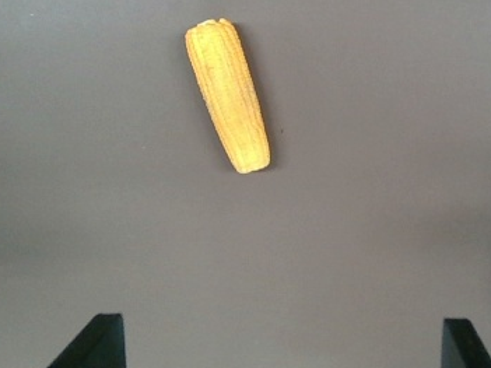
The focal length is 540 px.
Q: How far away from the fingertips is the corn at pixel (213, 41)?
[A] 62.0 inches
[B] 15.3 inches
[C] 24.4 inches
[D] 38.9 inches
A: B
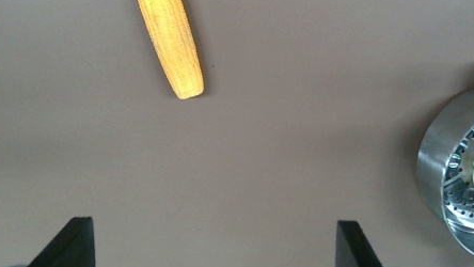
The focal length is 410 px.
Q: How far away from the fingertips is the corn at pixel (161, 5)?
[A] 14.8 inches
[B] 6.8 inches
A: A
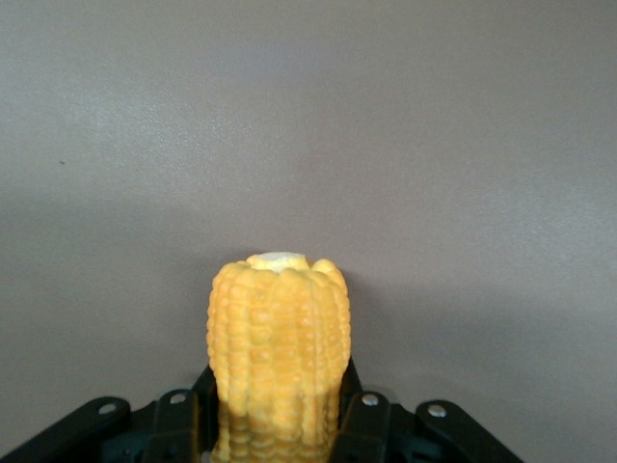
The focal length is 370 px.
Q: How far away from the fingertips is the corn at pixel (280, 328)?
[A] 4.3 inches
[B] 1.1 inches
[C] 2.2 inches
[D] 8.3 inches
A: C
